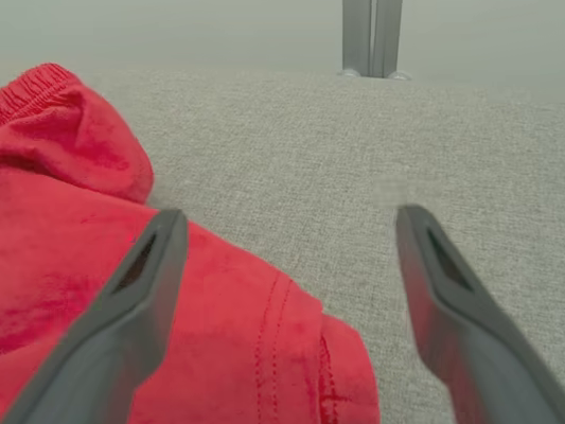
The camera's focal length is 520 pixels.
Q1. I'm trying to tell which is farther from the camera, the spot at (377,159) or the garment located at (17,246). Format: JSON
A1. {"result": "spot at (377,159)"}

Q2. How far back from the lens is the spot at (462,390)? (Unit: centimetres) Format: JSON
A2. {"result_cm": 7.8}

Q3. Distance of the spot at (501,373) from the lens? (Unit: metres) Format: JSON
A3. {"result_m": 0.073}

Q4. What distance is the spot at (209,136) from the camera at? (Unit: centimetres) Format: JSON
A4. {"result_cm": 34.2}

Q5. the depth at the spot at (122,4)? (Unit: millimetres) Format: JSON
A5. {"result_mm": 764}

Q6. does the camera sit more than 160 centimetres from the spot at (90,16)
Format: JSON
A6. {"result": false}

